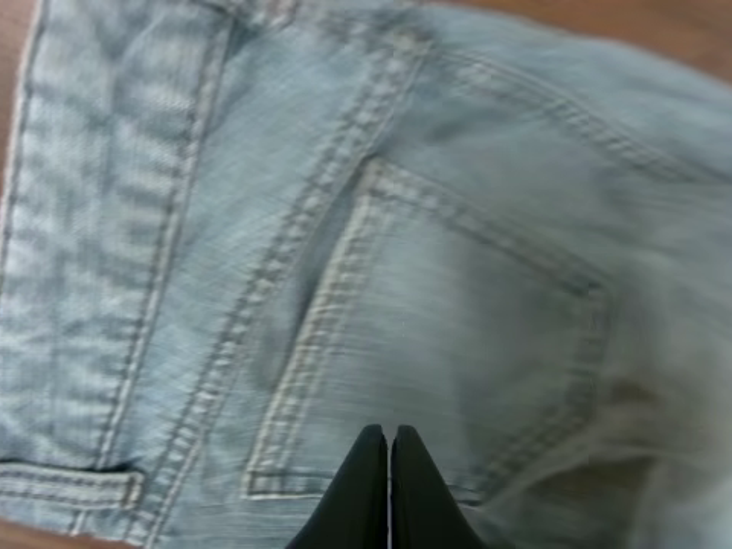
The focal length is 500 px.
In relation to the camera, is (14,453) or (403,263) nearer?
(14,453)

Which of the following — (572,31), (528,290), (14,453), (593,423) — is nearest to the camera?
(14,453)

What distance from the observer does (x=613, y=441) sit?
24.1 cm

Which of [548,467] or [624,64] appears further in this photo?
[548,467]

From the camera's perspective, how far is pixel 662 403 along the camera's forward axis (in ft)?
0.773

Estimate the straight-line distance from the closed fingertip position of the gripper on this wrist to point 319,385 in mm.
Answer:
108

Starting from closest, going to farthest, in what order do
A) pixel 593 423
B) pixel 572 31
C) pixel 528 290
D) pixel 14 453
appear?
pixel 14 453
pixel 572 31
pixel 528 290
pixel 593 423

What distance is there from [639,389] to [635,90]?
13.9 cm

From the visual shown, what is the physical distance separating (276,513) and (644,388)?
17.9cm

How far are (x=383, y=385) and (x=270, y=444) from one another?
0.167ft

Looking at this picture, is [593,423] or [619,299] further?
[593,423]

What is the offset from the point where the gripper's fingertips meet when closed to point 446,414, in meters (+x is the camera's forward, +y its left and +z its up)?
(0.127, -0.031, -0.029)

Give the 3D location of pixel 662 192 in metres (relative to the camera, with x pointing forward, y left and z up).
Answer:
(0.198, -0.124, 0.034)

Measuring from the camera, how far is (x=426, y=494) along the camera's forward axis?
2.61 inches

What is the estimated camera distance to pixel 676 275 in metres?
0.212

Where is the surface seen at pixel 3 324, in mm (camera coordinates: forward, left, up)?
(140, 99, -14)

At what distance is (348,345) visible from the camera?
0.203 metres

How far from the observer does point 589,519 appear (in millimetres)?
249

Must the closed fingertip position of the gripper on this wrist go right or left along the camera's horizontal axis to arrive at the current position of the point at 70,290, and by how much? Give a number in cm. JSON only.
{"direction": "left", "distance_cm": 8.7}

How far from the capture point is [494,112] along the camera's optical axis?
183mm

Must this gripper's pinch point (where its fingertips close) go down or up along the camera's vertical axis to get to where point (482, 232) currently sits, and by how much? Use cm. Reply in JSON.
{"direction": "up", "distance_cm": 5.1}

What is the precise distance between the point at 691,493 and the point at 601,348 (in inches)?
4.61

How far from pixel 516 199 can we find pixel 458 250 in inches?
1.22

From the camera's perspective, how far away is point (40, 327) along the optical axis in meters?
0.143

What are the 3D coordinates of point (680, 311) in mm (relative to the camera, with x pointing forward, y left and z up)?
(218, -145, -17)

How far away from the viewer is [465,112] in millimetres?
182
